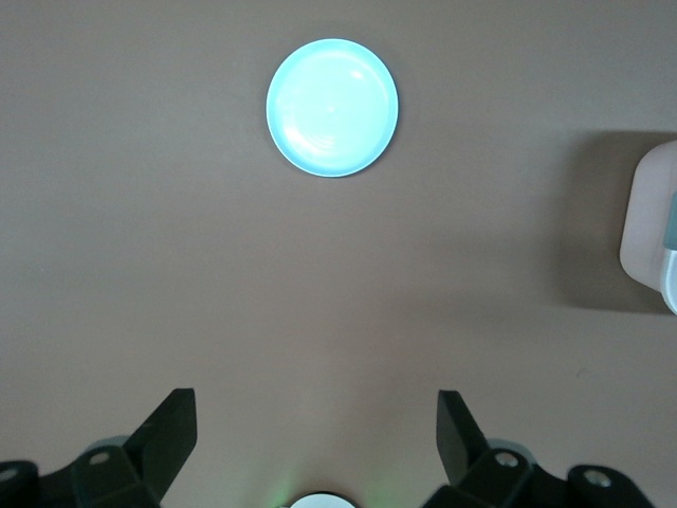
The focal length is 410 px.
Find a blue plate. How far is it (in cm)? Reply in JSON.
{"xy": [332, 92], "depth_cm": 57.9}
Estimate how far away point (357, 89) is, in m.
0.575
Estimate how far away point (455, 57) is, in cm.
56.4
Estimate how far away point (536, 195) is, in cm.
58.9
